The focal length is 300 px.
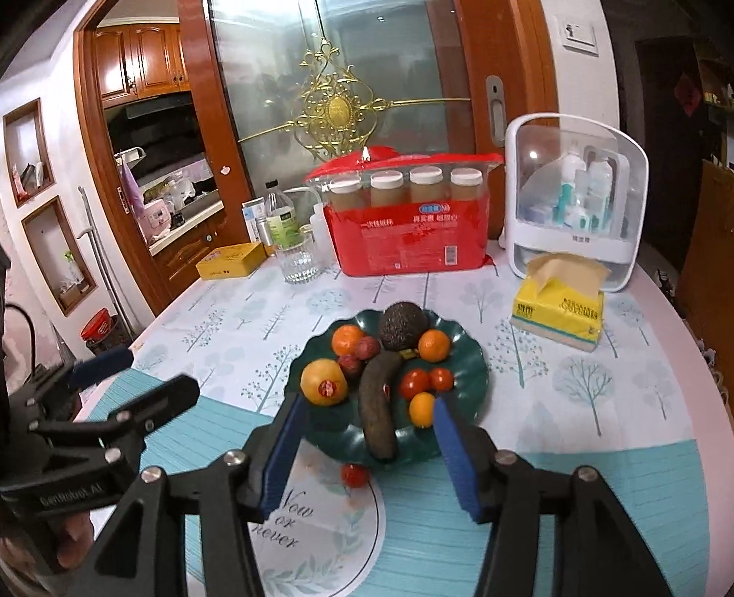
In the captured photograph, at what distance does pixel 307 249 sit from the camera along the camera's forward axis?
592mm

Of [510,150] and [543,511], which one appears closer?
[543,511]

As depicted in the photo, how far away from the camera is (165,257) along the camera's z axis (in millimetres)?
1293

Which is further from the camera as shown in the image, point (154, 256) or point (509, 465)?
point (154, 256)

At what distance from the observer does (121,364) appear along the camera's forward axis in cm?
16.1

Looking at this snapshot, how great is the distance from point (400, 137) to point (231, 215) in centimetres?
54.5

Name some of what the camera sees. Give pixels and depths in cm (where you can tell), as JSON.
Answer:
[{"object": "dark elongated fruit", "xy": [379, 406], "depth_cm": 28.3}, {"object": "tablecloth", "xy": [641, 490]}, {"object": "green plate", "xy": [474, 376], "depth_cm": 31.5}, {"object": "yellow fruit", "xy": [323, 382], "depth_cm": 31.0}, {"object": "avocado", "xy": [404, 327], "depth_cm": 36.3}]

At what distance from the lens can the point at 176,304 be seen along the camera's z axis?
25.68 inches

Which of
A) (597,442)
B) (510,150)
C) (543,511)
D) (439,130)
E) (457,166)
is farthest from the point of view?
(439,130)

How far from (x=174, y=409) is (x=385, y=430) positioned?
201 millimetres

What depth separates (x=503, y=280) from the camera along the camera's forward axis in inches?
19.56

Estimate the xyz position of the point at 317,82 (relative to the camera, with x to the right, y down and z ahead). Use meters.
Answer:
(-0.115, -0.517, 0.557)

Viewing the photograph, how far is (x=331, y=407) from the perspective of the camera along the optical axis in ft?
1.08

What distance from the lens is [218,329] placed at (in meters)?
0.52

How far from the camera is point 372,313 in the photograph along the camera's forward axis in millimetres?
435

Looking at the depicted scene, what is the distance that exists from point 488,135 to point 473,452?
650 mm

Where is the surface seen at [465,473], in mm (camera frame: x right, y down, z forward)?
(29, 50, 72)

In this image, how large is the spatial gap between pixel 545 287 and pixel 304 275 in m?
0.45
